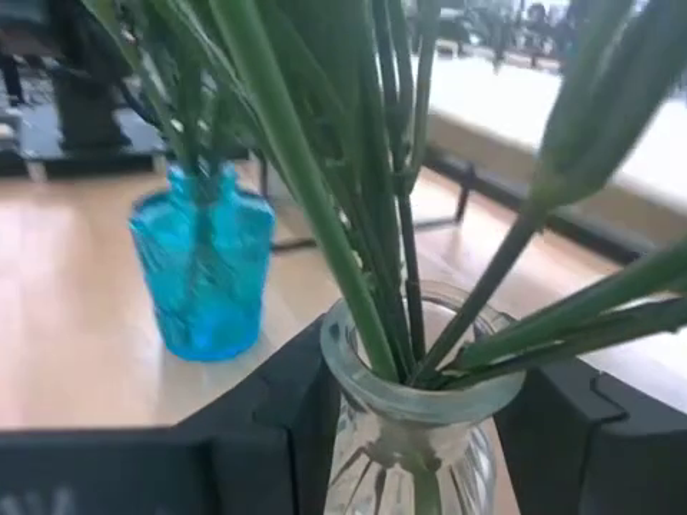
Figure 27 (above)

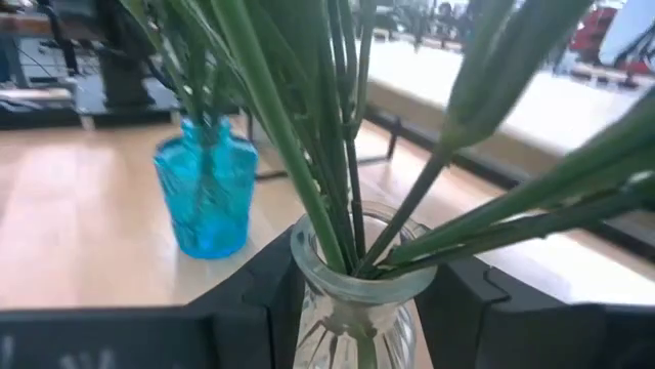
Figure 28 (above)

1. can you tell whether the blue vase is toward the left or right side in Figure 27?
left
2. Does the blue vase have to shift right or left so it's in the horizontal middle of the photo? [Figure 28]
right
